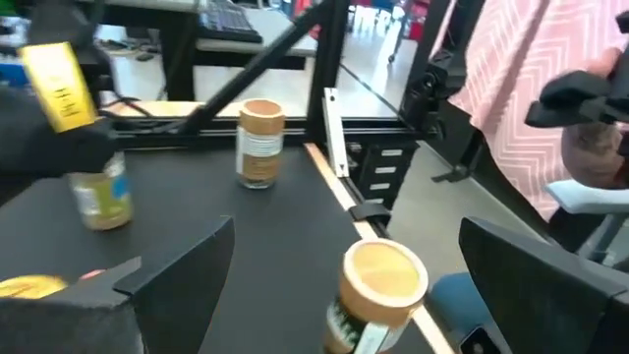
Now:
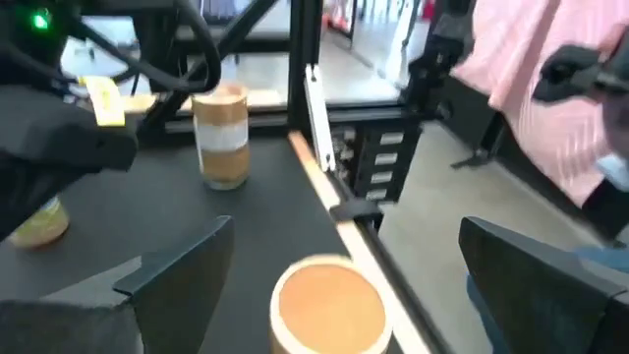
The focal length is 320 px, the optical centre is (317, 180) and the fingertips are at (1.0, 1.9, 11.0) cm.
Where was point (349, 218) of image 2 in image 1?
[363, 218]
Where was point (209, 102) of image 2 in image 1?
[254, 114]
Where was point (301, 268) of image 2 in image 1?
[357, 249]
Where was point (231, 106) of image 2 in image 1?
[272, 119]
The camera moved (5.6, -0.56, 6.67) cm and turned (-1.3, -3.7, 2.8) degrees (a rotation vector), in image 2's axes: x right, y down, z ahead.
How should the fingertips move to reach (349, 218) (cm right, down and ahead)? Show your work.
In image 1: (363, 218)
Lens distortion: small
Without the rotation = (363, 218) rotated by (1.3, 3.7, -2.8) degrees = (386, 208)
Disparity in x = 386 - 349 = 37 px
Pixels from centre = 386 - 317 = 69 px
Depth = (focal length × move right - pixels from centre × move ahead) / disparity = (320 × 5.6 - 69 × 6.67) / 37 = (1792 - 460.23) / 37 = 1331.77 / 37 = 36.0 cm
Right of the camera = (x - centre x) × depth / focal length = (349 - 317) × 36.0 / 320 = 3.6 cm
Down from the camera = (y - centre y) × depth / focal length = (218 - 180) × 36.0 / 320 = 4.3 cm
From the fingertips = (right, down, depth) - fingertips = (3.6, 4.3, 36.0) - (1.0, 1.9, 11.0) = (2.6, 2.4, 25.0) cm
Would closing now pinch that exact spot? no
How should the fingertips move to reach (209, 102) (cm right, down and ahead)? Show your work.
In image 1: (254, 114)
Lens distortion: small
Without the rotation = (254, 114) rotated by (1.3, 3.7, -2.8) degrees = (272, 110)
Disparity in x = 272 - 209 = 63 px
Pixels from centre = 272 - 317 = -45 px
Depth = (focal length × move right - pixels from centre × move ahead) / disparity = (320 × 5.6 - (-45) × 6.67) / 63 = (1792 - (-300.15)) / 63 = 2092.15 / 63 = 33.2 cm
Right of the camera = (x - centre x) × depth / focal length = (209 - 317) × 33.2 / 320 = -11.2 cm
Down from the camera = (y - centre y) × depth / focal length = (102 - 180) × 33.2 / 320 = -8.1 cm
From the fingertips = (right, down, depth) - fingertips = (-11.2, -8.1, 33.2) - (1.0, 1.9, 11.0) = (-12.2, -10.0, 22.2) cm
Would closing now pinch that exact spot? no
